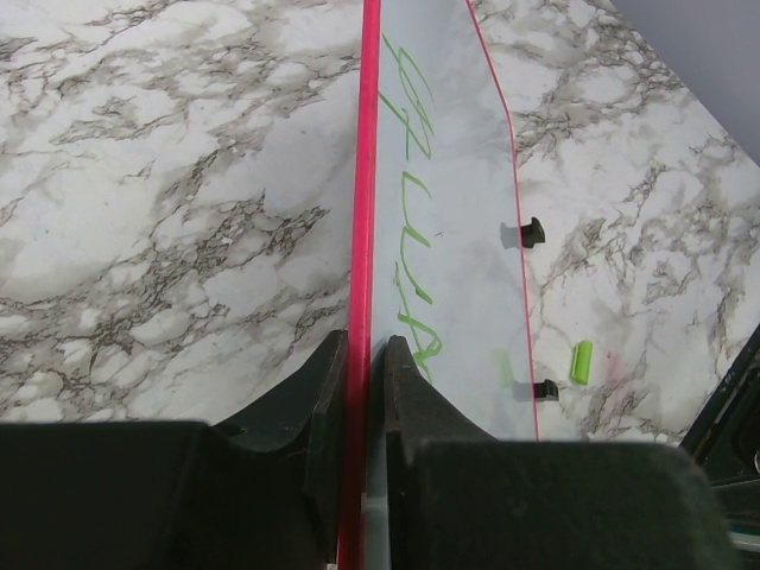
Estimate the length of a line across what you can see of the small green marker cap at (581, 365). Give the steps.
Real size ≈ 4.0 cm
Edge pixels: (579, 382), (584, 341)
Apparent size = √((584 − 579)² + (382 − 341)²) = 41 px
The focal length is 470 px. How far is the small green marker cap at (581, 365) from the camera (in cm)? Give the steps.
Distance = focal length × real size ÷ apparent size = 470 × 4.0 ÷ 41 = 45.9 cm
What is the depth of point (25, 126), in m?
0.354
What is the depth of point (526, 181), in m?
0.490
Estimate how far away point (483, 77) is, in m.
0.382
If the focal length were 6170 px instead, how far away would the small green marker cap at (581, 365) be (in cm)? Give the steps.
Distance = focal length × real size ÷ apparent size = 6170 × 4.0 ÷ 41 = 602.0 cm
